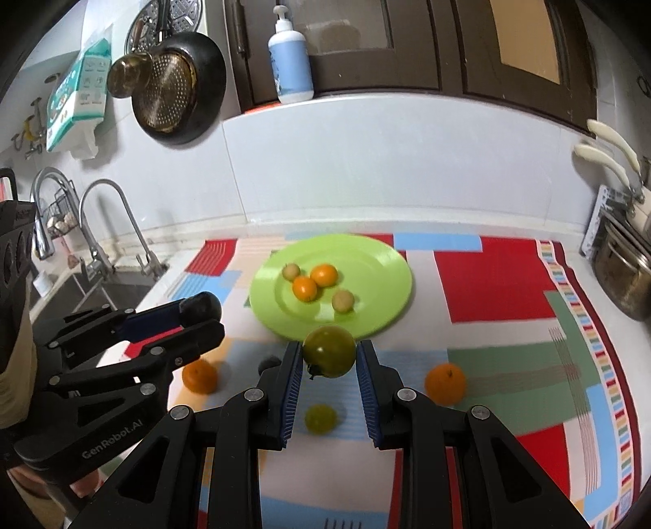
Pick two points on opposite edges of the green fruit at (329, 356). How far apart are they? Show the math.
Actual size ~ 2.6 cm
Edges: (329, 325), (329, 377)
Size in the image = 377 - 325 = 52 px
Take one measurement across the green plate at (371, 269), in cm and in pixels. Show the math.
Actual size ~ 21.6 cm
Edges: (250, 289), (411, 284)
Size in the image = sqrt((411 - 250)**2 + (289 - 284)**2) = 161 px
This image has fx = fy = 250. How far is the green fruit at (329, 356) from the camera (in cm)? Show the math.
Depth = focal length * actual size / size in the image = 250 * 2.6 / 52 = 12.5 cm
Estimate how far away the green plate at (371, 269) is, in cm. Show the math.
Depth = focal length * actual size / size in the image = 250 * 21.6 / 161 = 33.5 cm
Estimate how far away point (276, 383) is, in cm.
8.5
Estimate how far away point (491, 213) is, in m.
0.365
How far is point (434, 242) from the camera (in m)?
0.388
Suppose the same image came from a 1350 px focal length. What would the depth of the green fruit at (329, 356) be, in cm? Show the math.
Depth = focal length * actual size / size in the image = 1350 * 2.6 / 52 = 67.5 cm
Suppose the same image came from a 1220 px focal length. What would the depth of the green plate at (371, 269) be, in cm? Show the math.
Depth = focal length * actual size / size in the image = 1220 * 21.6 / 161 = 163.7 cm
